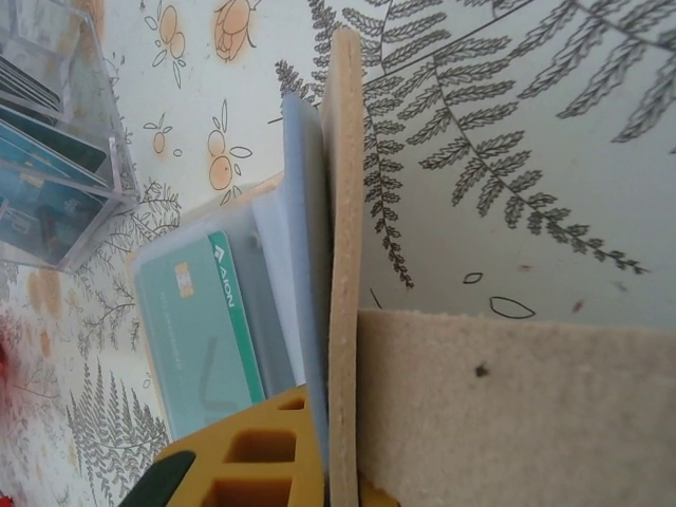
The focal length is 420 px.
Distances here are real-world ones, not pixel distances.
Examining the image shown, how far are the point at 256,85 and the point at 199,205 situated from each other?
0.161 feet

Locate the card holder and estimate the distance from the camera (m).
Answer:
[306,232], 0.058 m

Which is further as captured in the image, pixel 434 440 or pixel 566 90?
pixel 566 90

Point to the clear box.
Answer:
(53, 158)

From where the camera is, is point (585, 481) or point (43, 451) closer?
point (585, 481)

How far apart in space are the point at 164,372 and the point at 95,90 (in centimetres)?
12.7

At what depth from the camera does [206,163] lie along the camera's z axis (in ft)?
0.469

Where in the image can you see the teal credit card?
(202,329)

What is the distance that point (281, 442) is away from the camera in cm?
7.1

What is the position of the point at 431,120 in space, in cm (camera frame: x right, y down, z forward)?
(1.9, -2.8, 8.8)

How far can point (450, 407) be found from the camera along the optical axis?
1.85 inches

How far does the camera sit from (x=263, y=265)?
0.119 m

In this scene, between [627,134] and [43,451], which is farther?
[43,451]

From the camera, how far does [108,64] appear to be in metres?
0.184

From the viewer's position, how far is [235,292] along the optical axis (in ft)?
0.397

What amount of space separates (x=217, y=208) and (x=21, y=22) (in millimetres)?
122

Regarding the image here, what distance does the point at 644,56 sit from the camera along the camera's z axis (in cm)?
6.4

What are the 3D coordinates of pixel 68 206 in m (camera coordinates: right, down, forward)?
(-0.121, -0.021, 0.184)

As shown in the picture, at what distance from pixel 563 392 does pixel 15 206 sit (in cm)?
21.6

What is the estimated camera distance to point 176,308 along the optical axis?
0.460 ft
